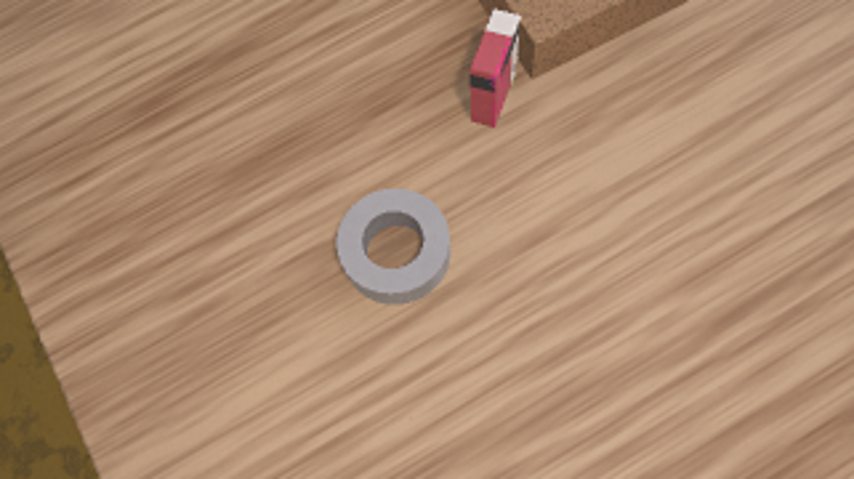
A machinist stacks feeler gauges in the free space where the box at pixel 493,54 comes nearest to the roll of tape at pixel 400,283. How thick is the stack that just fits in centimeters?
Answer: 5.9 centimetres
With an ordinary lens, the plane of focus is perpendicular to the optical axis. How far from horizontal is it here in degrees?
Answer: 22 degrees
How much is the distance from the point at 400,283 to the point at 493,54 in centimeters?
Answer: 12.5 centimetres
